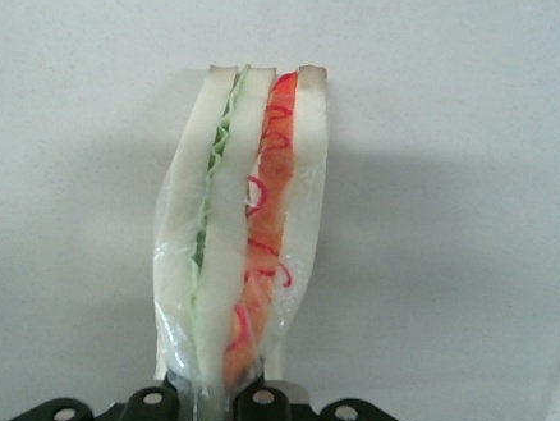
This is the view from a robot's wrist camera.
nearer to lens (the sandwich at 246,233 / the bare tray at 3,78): the sandwich
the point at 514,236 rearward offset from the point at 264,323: 0.107 m
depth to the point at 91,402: 0.241 m
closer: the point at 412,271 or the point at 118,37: the point at 118,37
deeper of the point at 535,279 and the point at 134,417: the point at 535,279
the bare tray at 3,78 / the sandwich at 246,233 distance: 0.131 m
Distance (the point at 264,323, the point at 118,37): 0.132 m
